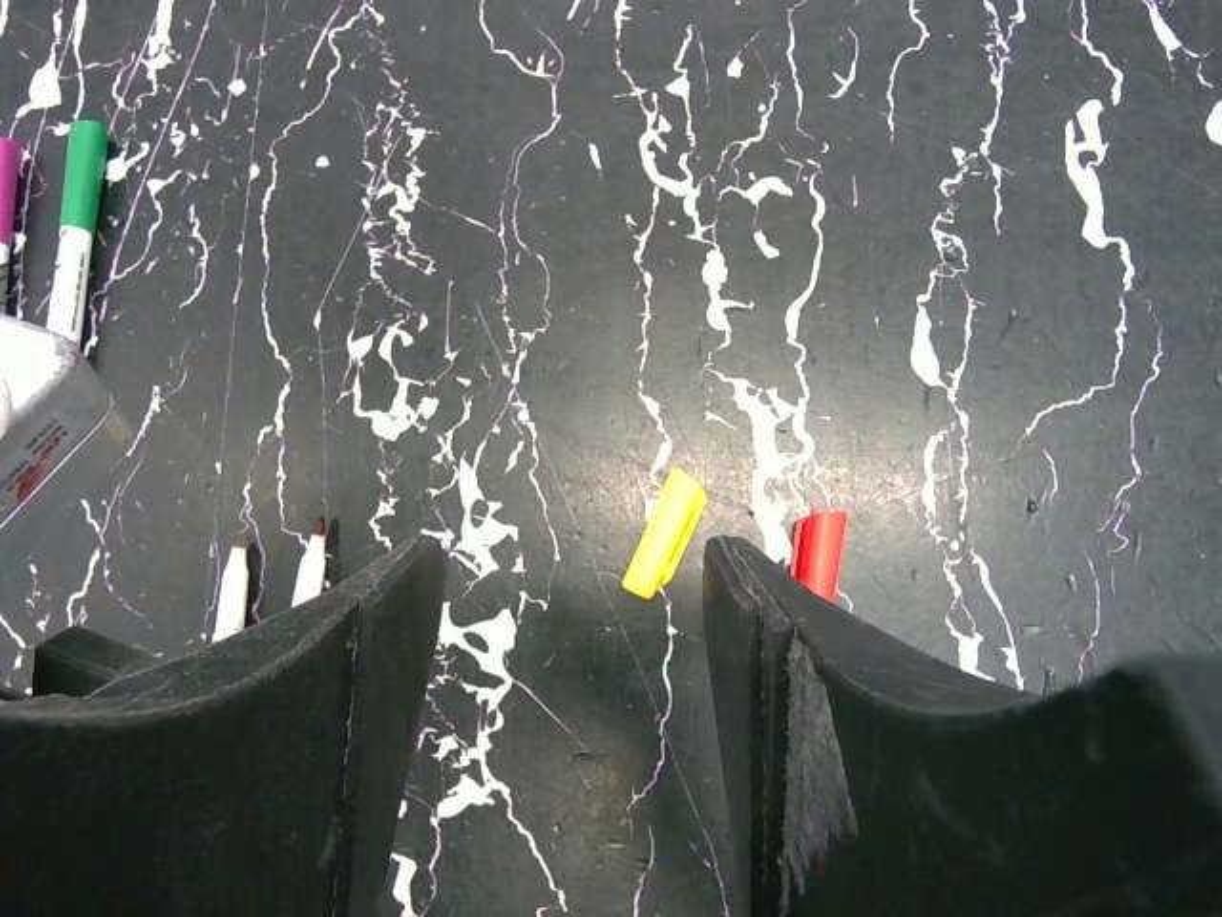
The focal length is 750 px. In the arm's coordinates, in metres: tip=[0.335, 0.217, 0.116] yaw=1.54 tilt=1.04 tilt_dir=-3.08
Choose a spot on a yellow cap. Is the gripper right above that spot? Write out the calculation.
Yellow cap: pixel (680, 501)
Going straight down, the gripper lands at: (623, 563)
Gap right in the picture ≈ 0.019 m
Gap up in the picture ≈ 0.019 m
Picture right, in the arm's axes = (cos(yaw), sin(yaw)) = (cos(1.54), sin(1.54)) = (0.031, 1.000)
Picture up, in the arm's axes = (-sin(yaw), cos(yaw)) = (-1.000, 0.031)
Move = gap right × picture right + gap up × picture up = 0.019 × (0.031, 1.000) + 0.019 × (-1.000, 0.031) = (-0.018, 0.020) m
Target = tip + move = (0.335, 0.217) + (-0.018, 0.020) = (0.317, 0.237) m
Length of the move = √((-0.018)² + 0.020²) = 0.027 m
Lined up (within 0.02 m)? 0.027 ≥ 0.02, so no
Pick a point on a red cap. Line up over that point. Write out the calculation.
Red cap: pixel (816, 533)
Going straight down, the gripper lands at: (623, 563)
Gap right in the picture ≈ 0.061 m
Gap up in the picture ≈ 0.008 m
Picture right, in the arm's axes = (cos(yaw), sin(yaw)) = (cos(1.54), sin(1.54)) = (0.031, 1.000)
Picture up, in the arm's axes = (-sin(yaw), cos(yaw)) = (-1.000, 0.031)
Move = gap right × picture right + gap up × picture up = 0.061 × (0.031, 1.000) + 0.008 × (-1.000, 0.031) = (-0.006, 0.061) m
Target = tip + move = (0.335, 0.217) + (-0.006, 0.061) = (0.329, 0.278) m
Length of the move = √((-0.006)² + 0.061²) = 0.061 m
Lined up before the move (within 0.02 m)? 0.061 ≥ 0.02, so no
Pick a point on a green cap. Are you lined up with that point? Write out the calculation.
Green cap: pixel (86, 138)
Going straight down, the gripper lands at: (623, 563)
Gap right in the picture ≈ -0.200 m
Gap up in the picture ≈ 0.156 m
Picture right, in the arm's axes = (cos(yaw), sin(yaw)) = (cos(1.54), sin(1.54)) = (0.031, 1.000)
Picture up, in the arm's axes = (-sin(yaw), cos(yaw)) = (-1.000, 0.031)
Move = gap right × picture right + gap up × picture up = -0.200 × (0.031, 1.000) + 0.156 × (-1.000, 0.031) = (-0.162, -0.195) m
Target = tip + move = (0.335, 0.217) + (-0.162, -0.195) = (0.173, 0.022) m
Length of the move = √((-0.162)² + (-0.195)²) = 0.254 m
Lined up (within 0.02 m)? 0.254 ≥ 0.02, so no
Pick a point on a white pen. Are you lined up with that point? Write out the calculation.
White pen: pixel (235, 581)
Going straight down, the gripper lands at: (623, 563)
Gap right in the picture ≈ -0.133 m
Gap up in the picture ≈ -0.007 m
Picture right, in the arm's axes = (cos(yaw), sin(yaw)) = (cos(1.54), sin(1.54)) = (0.031, 1.000)
Picture up, in the arm's axes = (-sin(yaw), cos(yaw)) = (-1.000, 0.031)
Move = gap right × picture right + gap up × picture up = -0.133 × (0.031, 1.000) + (-0.007) × (-1.000, 0.031) = (0.003, -0.133) m
Target = tip + move = (0.335, 0.217) + (0.003, -0.133) = (0.338, 0.084) m
Length of the move = √(0.003² + (-0.133)²) = 0.133 m
Lined up (within 0.02 m)? 0.133 ≥ 0.02, so no
